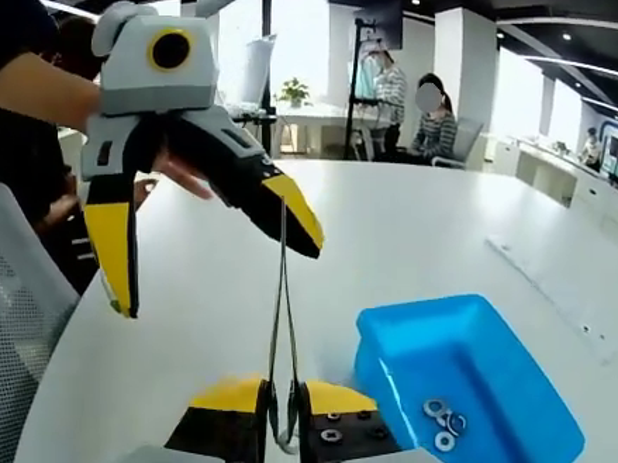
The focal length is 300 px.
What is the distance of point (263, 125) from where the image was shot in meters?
0.97

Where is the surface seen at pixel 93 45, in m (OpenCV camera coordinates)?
(-0.132, -0.122, 0.123)

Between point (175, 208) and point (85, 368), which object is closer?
point (85, 368)

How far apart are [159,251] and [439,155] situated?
2135 mm

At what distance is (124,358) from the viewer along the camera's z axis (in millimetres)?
195

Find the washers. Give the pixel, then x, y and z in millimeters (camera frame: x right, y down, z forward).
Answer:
[442,422], at (98, 132, 163)

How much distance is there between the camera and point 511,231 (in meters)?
0.48

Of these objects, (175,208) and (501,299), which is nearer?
(501,299)

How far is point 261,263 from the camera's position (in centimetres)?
33.7

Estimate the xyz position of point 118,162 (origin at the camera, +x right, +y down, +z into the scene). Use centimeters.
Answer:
(-9.4, -3.6, 12.4)

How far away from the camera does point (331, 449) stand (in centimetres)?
6.2

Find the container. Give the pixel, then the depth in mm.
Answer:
(496, 353), 190 mm

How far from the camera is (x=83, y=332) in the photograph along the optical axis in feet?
0.68

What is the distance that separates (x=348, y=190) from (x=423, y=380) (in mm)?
429

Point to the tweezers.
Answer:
(282, 311)

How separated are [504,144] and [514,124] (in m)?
2.45

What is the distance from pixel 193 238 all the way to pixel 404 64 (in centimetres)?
464.0

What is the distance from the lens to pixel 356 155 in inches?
94.20

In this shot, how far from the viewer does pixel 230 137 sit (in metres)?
0.17

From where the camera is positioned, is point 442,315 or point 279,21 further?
point 279,21
